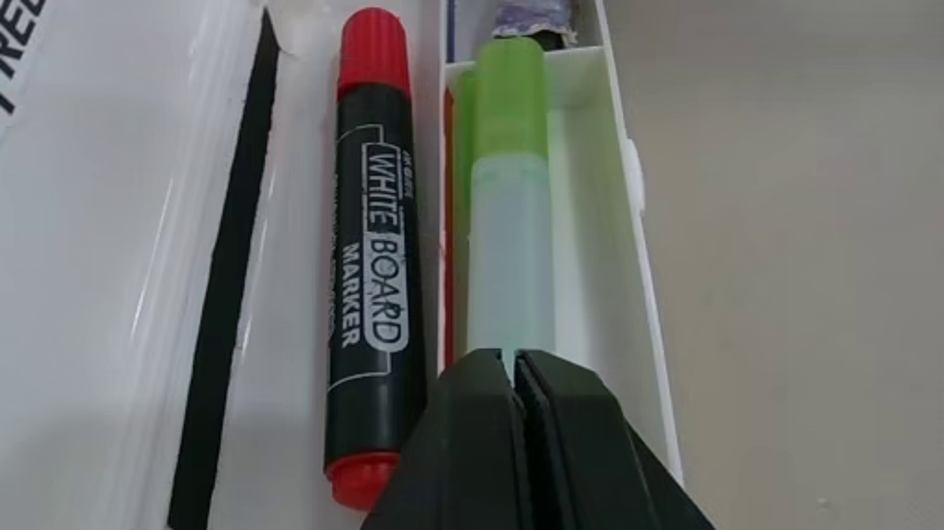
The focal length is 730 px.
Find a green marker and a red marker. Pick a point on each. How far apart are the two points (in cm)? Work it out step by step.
Green marker: pixel (503, 208), depth: about 13.1 cm
Red marker: pixel (369, 258), depth: about 13.5 cm
Offset in the image plane: about 2.6 cm
Depth offset = 13.5 - 13.1 = 0.4 cm
Straight-line distance = sqrt(offset in the image plane^2 + depth offset^2) = sqrt(2.6^2 + 0.4^2) = 2.6 cm
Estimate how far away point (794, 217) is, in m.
0.15
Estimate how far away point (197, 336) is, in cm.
13.7
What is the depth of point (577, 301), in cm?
14.5
